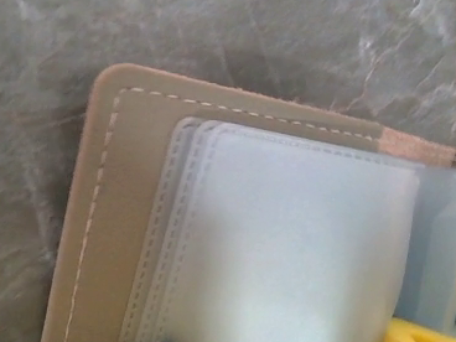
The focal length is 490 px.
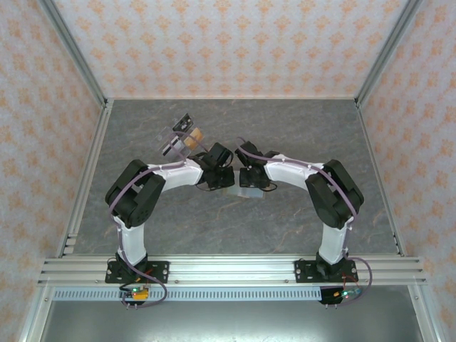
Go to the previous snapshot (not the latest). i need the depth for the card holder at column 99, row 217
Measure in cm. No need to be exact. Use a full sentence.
Measured from the camera, the card holder at column 99, row 217 is 8cm away.
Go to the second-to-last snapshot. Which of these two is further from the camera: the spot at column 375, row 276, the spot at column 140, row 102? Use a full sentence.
Seen from the camera, of the spot at column 375, row 276 and the spot at column 140, row 102 the further one is the spot at column 375, row 276.
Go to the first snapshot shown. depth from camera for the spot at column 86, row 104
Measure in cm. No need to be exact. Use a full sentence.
From the look of it, the spot at column 86, row 104 is 8cm from the camera.
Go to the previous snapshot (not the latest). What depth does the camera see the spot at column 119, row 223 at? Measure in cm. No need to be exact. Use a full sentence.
From the lens, the spot at column 119, row 223 is about 8cm away.
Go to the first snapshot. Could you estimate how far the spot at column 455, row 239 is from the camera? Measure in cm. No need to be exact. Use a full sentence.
The distance from the camera to the spot at column 455, row 239 comes out to 13cm.
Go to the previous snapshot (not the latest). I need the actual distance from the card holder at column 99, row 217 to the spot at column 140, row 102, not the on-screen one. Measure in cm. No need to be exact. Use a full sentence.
The Euclidean distance from the card holder at column 99, row 217 to the spot at column 140, row 102 measures 2cm.
